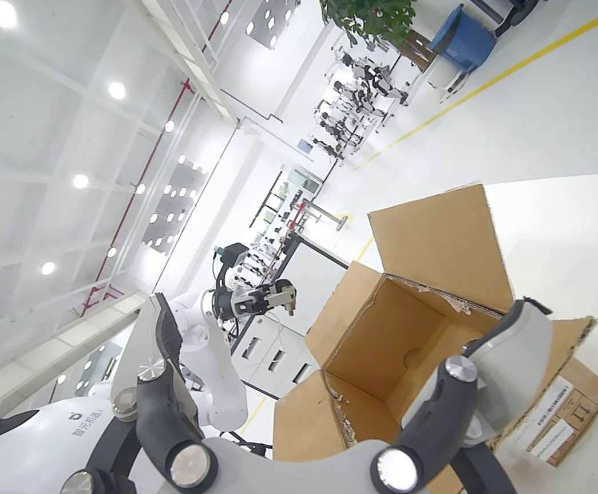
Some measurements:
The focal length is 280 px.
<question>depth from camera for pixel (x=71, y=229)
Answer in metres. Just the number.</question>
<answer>3.64</answer>
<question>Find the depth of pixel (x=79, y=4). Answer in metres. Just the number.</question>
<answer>2.35</answer>
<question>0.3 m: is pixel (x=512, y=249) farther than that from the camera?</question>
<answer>yes</answer>
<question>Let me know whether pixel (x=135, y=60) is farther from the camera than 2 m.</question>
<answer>yes</answer>
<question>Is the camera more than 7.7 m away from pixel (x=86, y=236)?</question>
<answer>no</answer>
